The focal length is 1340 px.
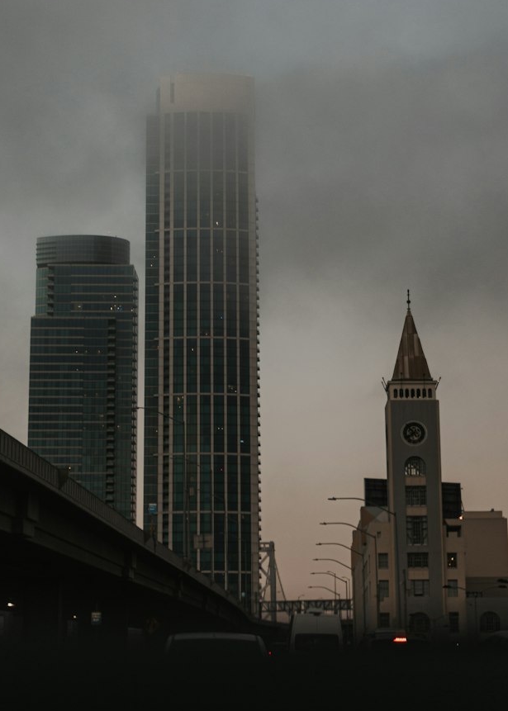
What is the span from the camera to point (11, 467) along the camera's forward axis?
45.3 metres

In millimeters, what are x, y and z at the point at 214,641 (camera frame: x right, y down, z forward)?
(-695, 4971, 23652)

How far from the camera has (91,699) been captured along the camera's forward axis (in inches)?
692

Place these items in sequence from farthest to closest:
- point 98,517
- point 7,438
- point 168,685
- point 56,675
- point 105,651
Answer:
point 98,517, point 7,438, point 105,651, point 56,675, point 168,685

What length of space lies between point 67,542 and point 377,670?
35.4m

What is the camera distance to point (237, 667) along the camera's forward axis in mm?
21790

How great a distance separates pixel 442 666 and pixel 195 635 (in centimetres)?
649

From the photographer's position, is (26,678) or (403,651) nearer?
(26,678)

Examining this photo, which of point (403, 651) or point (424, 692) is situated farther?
point (403, 651)

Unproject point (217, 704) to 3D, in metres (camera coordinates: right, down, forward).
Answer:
(-0.45, 4.31, 16.82)

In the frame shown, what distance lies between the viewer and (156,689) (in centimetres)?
1901

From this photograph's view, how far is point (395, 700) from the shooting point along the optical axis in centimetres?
1866

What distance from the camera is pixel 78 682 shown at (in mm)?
21222

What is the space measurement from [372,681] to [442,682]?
1.17m

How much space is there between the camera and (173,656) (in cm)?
2291

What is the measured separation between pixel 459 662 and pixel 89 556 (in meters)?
38.0

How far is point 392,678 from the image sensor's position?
24.0 m

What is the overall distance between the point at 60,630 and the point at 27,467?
92.4 feet

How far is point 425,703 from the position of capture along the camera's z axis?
1820 centimetres

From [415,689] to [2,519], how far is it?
3094 centimetres

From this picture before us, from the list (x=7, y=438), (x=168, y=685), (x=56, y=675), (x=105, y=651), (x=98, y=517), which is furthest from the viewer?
(x=98, y=517)

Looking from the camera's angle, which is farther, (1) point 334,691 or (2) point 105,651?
(2) point 105,651

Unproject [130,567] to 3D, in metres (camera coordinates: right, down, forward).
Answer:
(-6.94, 11.94, 76.10)
